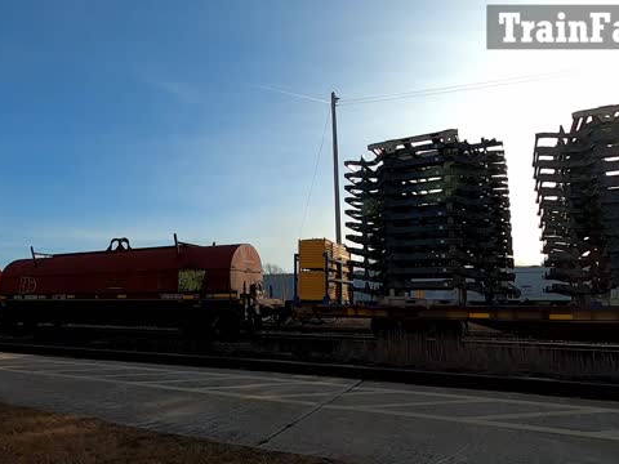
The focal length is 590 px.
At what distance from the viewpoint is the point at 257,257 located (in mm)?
18769

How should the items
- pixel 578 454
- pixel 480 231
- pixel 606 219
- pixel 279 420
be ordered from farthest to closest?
pixel 480 231 → pixel 606 219 → pixel 279 420 → pixel 578 454

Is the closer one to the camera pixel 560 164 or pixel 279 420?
pixel 279 420

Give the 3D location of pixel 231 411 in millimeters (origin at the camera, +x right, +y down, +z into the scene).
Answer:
(-966, 2223, 7231)

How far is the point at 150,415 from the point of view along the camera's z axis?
23.1 ft

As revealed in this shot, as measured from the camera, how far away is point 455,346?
12016 millimetres

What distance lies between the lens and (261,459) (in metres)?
5.15

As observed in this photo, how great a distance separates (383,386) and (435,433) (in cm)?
304

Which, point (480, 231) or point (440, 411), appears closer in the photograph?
point (440, 411)

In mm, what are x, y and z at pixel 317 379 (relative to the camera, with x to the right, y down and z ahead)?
(136, 2463, 9831)

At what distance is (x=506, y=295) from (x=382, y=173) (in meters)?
4.02

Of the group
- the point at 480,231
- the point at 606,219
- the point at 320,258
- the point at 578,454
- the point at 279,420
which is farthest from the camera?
the point at 320,258

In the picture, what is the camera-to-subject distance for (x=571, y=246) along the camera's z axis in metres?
12.1

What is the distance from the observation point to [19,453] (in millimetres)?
5245

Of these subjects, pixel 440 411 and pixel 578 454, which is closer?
pixel 578 454

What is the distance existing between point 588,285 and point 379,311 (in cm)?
415

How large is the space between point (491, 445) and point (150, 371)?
22.9 ft

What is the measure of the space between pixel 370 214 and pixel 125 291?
8.59m

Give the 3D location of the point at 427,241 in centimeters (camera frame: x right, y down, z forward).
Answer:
(260, 21, 1317)

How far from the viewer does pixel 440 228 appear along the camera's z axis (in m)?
13.1

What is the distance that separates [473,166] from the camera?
13.6 meters

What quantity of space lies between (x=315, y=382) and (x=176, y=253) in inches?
381

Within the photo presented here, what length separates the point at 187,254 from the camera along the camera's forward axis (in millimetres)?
17933
